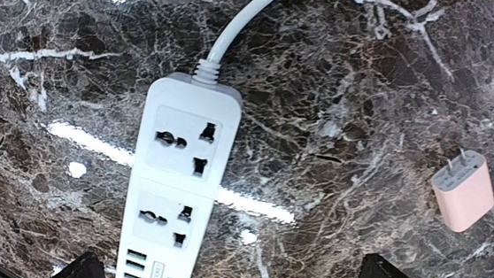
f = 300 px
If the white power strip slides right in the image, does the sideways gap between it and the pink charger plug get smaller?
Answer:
yes
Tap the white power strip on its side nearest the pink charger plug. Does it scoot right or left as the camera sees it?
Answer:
left
